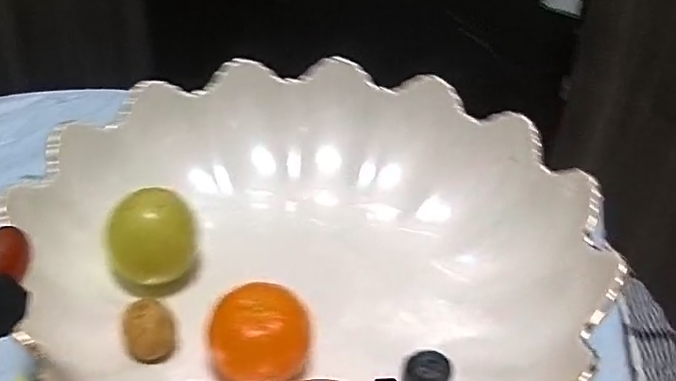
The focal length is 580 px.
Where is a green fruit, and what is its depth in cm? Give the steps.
Location: (151, 228)
Edge pixels: (105, 237), (195, 237)
Apparent size = 195 − 105 = 90 px
Real size ≈ 4.5 cm
Depth = focal length × real size ÷ apparent size = 580 × 4.5 ÷ 90 = 29.0 cm
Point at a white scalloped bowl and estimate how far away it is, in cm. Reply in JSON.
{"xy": [419, 223], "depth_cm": 33.2}
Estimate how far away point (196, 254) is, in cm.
31.4
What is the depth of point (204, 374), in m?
0.253
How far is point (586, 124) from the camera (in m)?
0.652
